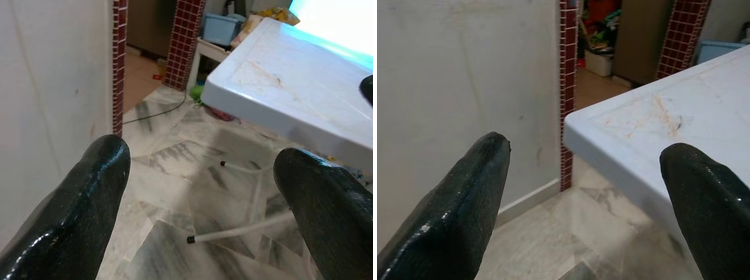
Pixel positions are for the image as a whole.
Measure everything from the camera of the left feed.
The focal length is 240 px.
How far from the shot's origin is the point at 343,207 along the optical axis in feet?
0.212

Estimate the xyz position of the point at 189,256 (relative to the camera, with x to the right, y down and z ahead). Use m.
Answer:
(-0.001, 0.442, 0.889)

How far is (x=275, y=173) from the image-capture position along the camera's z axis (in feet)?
0.346

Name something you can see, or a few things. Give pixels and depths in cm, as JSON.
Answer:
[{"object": "thin white table leg", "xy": [233, 234], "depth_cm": 89.5}, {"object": "marble floor", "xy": [175, 175], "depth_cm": 116.5}]

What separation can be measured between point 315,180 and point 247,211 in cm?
109.3

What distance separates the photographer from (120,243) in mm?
871

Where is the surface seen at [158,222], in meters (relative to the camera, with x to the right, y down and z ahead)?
(-0.130, 0.339, 0.962)

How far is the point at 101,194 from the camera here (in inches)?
2.80

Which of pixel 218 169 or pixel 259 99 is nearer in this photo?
pixel 259 99

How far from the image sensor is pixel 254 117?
385mm

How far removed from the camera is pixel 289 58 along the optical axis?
0.585 m

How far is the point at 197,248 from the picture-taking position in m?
0.919

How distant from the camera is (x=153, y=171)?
1154 millimetres

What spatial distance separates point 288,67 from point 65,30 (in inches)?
21.75

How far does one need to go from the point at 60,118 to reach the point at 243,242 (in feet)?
2.712

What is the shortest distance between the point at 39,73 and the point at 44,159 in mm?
256

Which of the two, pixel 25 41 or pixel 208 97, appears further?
pixel 25 41

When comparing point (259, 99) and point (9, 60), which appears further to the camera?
point (9, 60)
